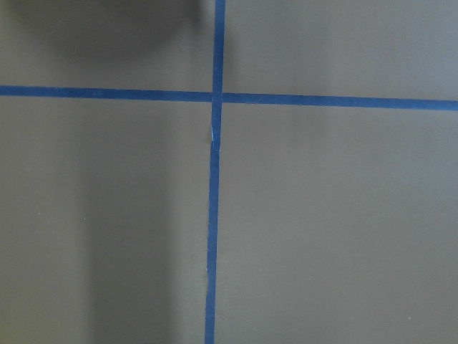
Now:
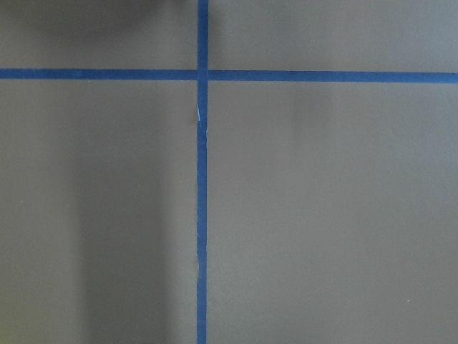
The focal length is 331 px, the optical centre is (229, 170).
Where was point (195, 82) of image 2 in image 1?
[210, 103]
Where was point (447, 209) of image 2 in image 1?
[448, 230]
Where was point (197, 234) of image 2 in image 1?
[207, 249]
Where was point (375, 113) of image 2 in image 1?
[380, 137]
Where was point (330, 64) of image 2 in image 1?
[338, 89]
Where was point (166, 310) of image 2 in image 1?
[175, 322]
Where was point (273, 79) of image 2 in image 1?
[283, 103]
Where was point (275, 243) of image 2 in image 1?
[282, 259]
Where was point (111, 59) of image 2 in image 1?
[130, 80]
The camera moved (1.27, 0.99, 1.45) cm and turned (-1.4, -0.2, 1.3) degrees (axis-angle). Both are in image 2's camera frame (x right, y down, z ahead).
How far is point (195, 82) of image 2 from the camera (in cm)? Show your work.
In image 1: (210, 103)
Lens distortion: small
Corrected for the turn = (210, 103) rotated by (1.4, 0.2, -1.3) degrees = (209, 95)
Shift in x = 209 - 195 = 14 px
Pixels from centre = 209 - 229 = -20 px
Depth = (focal length · move right - pixels from centre · move ahead) / shift = (331 · 1.27 - (-20) · 1.45) / 14 = (420.37 - (-29)) / 14 = 449.37 / 14 = 32.1 cm
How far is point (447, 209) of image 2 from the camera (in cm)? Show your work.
In image 1: (448, 230)
Lens distortion: small
Corrected for the turn = (448, 230) rotated by (1.4, 0.2, -1.3) degrees = (450, 217)
Shift in y = 217 - 209 = 8 px, too small to triangulate
Depth by eye ≈ 33.3 cm
